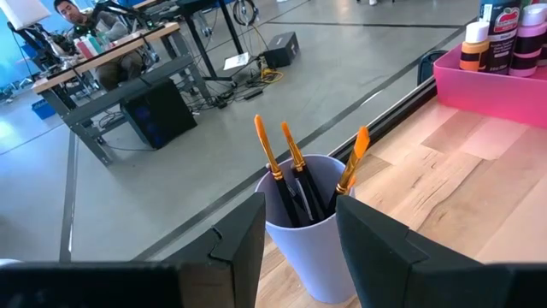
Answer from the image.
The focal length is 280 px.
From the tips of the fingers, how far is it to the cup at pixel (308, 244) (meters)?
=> I'd put it at 0.096 meters.
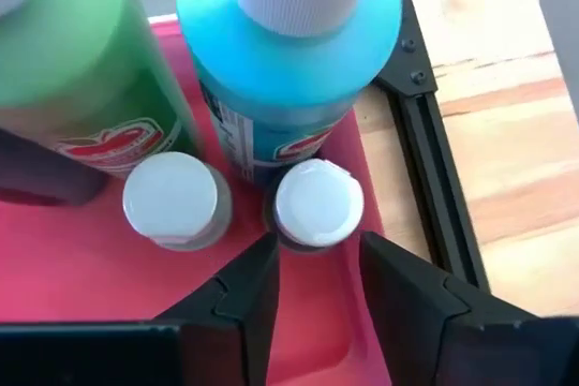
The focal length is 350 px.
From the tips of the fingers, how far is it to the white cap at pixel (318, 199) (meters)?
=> I'd put it at 0.016 meters.
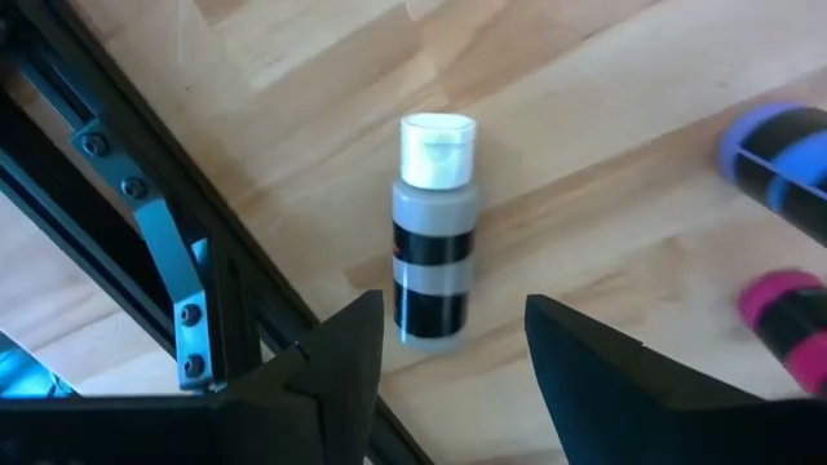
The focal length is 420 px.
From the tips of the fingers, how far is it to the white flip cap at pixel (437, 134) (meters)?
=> I'd put it at 0.060 meters.
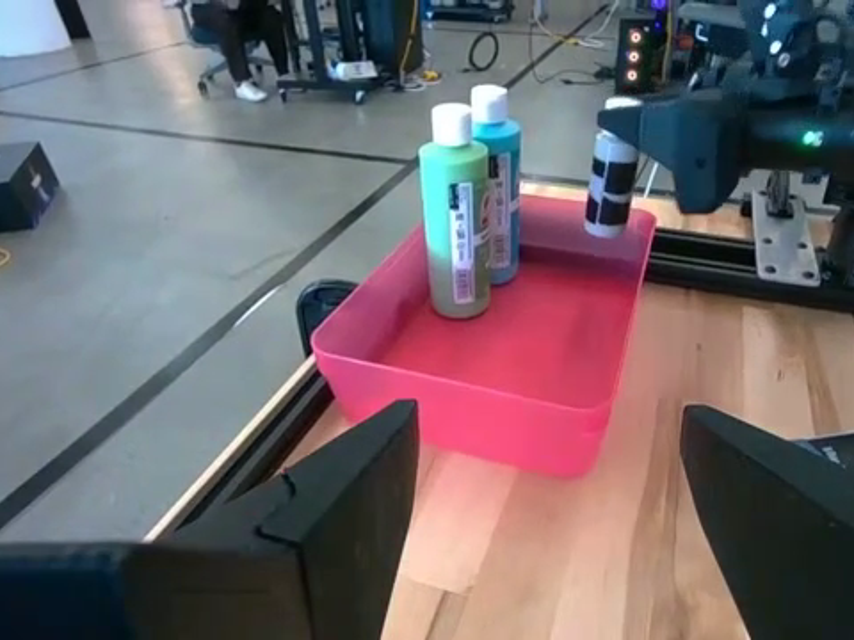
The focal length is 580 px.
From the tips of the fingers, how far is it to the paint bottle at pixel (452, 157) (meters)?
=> I'd put it at 0.322 meters.
